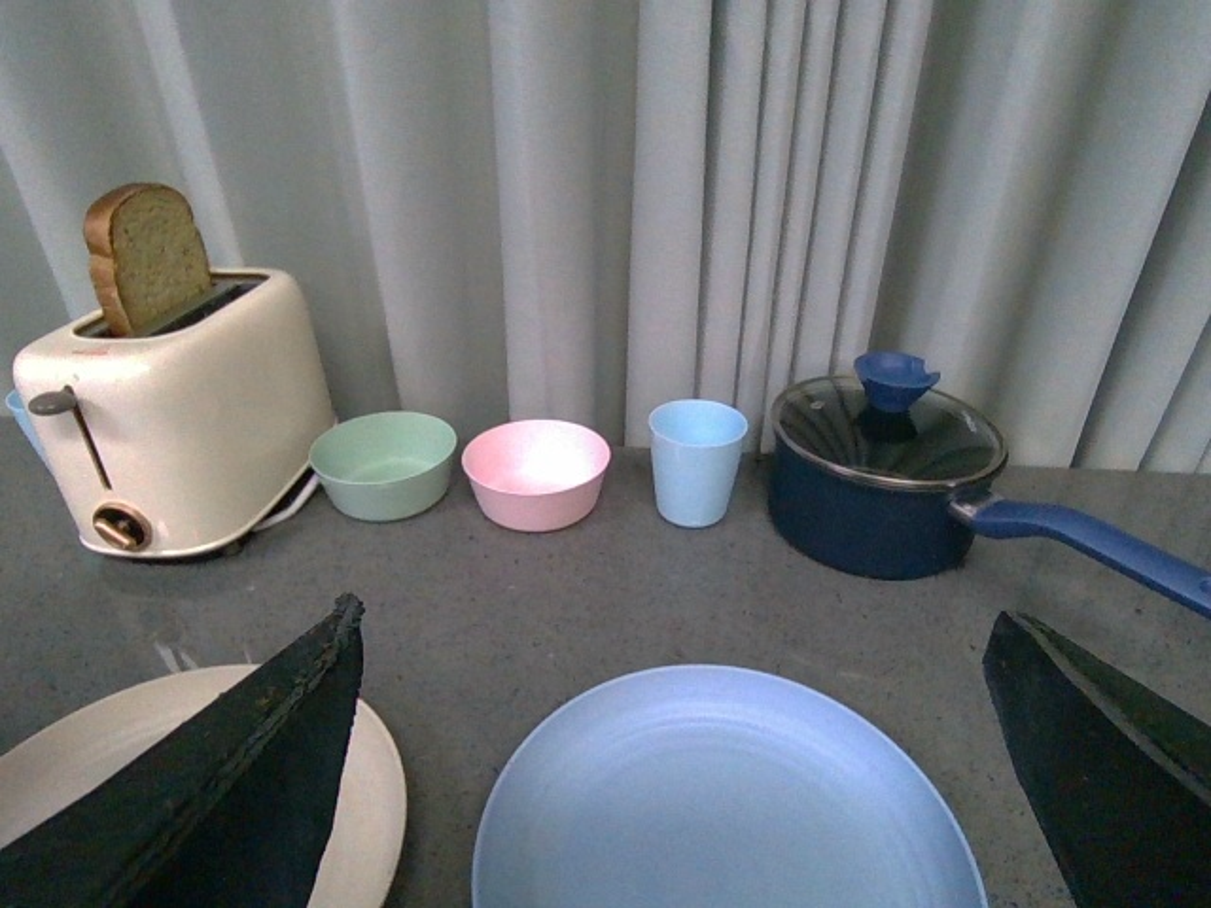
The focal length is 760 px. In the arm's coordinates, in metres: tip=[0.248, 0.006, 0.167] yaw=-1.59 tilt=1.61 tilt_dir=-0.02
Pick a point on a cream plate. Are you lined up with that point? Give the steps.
Cream plate: at (72, 755)
Where the gripper would land if lowered vertically: below the image
Error right in the image ≈ -0.289 m
Error up in the image ≈ 0.191 m
Image right, in the arm's axes = (cos(yaw), sin(yaw)) = (cos(-1.59), sin(-1.59)) = (-0.019, -1.000)
Image up, in the arm's axes = (-sin(yaw), cos(yaw)) = (1.000, -0.019)
Move = error right × image right + error up × image up = -0.289 × (-0.019, -1.000) + 0.191 × (1.000, -0.019) = (0.196, 0.285) m
New position = tip + move = (0.248, 0.006) + (0.196, 0.285) = (0.444, 0.291) m
Length of the move = √(0.196² + 0.285²) = 0.346 m
Lined up (within 0.02 m)? 0.346 ≥ 0.02, so no
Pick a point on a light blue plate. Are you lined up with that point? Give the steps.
Light blue plate: at (687, 785)
Where the gripper would land if lowered vertically: below the image
Error right in the image ≈ 0.026 m
Error up in the image ≈ 0.189 m
Image right, in the arm's axes = (cos(yaw), sin(yaw)) = (cos(-1.59), sin(-1.59)) = (-0.019, -1.000)
Image up, in the arm's axes = (-sin(yaw), cos(yaw)) = (1.000, -0.019)
Move = error right × image right + error up × image up = 0.026 × (-0.019, -1.000) + 0.189 × (1.000, -0.019) = (0.189, -0.030) m
New position = tip + move = (0.248, 0.006) + (0.189, -0.030) = (0.437, -0.024) m
Length of the move = √(0.189² + (-0.030)²) = 0.191 m
Lined up (within 0.02 m)? 0.191 ≥ 0.02, so no
